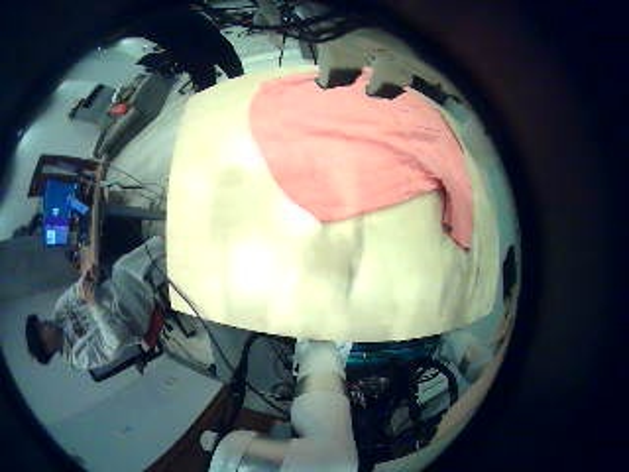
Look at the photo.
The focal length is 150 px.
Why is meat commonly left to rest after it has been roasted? Resting allows the juices to settle within the meat, so that less is lost when it is carved.
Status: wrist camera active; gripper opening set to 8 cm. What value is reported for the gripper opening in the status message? The gripper opening is reported as 8 cm.
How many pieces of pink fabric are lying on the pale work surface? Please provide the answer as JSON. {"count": 1}
Find the real distance, not the image one, between the shirt at pixel (364, 148) and the table at pixel (295, 256). Measure in inches. 10.3
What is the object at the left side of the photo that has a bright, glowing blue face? It is a computer screen.
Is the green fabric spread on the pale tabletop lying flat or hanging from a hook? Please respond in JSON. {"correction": "The fabric on the tabletop is pink, not green.", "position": "lying on the tabletop"}
Work out how far the shirt at pixel (364, 148) is from the camera's viewpoint. Measure in inches. 7.7
